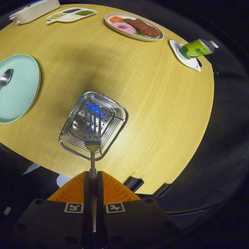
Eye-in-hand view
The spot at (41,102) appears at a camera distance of 0.20 metres.
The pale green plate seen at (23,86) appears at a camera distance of 0.18 metres.
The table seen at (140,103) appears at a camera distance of 0.27 metres.
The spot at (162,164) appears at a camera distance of 0.31 metres.
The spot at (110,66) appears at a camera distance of 0.24 metres.
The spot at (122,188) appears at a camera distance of 0.09 metres.
